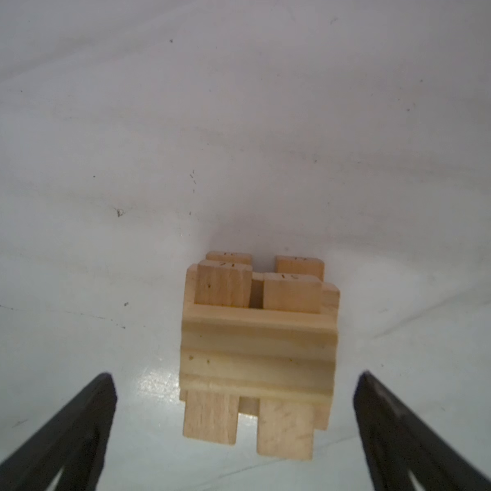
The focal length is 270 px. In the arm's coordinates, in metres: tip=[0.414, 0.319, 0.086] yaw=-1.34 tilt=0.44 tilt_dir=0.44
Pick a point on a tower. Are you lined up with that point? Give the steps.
Tower: at (258, 353)
Going straight down, the gripper lands at: (233, 370)
Error right in the image ≈ 0.009 m
Error up in the image ≈ 0.007 m
Image right, in the arm's axes = (cos(yaw), sin(yaw)) = (cos(-1.34), sin(-1.34)) = (0.229, -0.973)
Image up, in the arm's axes = (-sin(yaw), cos(yaw)) = (0.973, 0.229)
Move = error right × image right + error up × image up = 0.009 × (0.229, -0.973) + 0.007 × (0.973, 0.229) = (0.009, -0.007) m
New position = tip + move = (0.414, 0.319) + (0.009, -0.007) = (0.423, 0.312) m
Distance to move = √(0.009² + (-0.007)²) = 0.011 m
Lined up (within 0.02 m)? 0.011 < 0.02, so yes
